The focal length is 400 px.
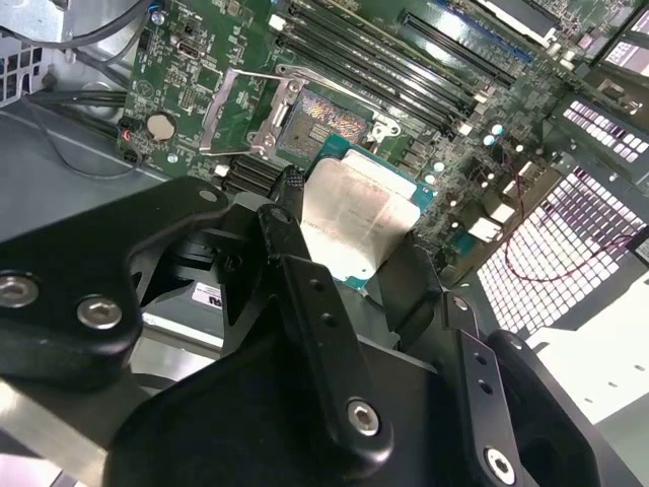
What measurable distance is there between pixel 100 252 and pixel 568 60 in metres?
0.25

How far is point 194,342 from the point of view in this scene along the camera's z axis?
9.03 inches

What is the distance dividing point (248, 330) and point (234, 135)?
0.25 meters

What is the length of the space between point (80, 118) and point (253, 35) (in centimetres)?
16.1

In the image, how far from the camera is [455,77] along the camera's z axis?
0.916 feet

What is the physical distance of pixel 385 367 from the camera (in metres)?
0.08

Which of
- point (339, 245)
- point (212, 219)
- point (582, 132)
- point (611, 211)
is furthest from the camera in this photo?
point (582, 132)

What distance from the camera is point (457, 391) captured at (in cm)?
8.1

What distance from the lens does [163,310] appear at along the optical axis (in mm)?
227

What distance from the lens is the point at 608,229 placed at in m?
0.24

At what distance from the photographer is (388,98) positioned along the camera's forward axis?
292 millimetres

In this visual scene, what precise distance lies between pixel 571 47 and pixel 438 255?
0.19 m

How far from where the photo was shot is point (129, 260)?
7.2 cm

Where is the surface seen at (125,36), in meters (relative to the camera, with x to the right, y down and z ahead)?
(-0.141, -0.147, 0.284)

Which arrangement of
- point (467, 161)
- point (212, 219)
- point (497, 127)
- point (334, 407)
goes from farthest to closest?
1. point (467, 161)
2. point (497, 127)
3. point (212, 219)
4. point (334, 407)

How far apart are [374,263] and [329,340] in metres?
0.08

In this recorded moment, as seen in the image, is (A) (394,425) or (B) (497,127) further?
(B) (497,127)

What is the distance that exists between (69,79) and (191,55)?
0.359 ft

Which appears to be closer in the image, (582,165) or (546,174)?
(582,165)

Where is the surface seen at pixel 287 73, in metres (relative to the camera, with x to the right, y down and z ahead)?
(-0.025, -0.119, 0.283)

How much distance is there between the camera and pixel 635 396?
0.52 m

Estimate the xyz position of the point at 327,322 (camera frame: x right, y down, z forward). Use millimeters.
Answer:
(1, 16, 79)

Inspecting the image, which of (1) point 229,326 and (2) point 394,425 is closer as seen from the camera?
(2) point 394,425
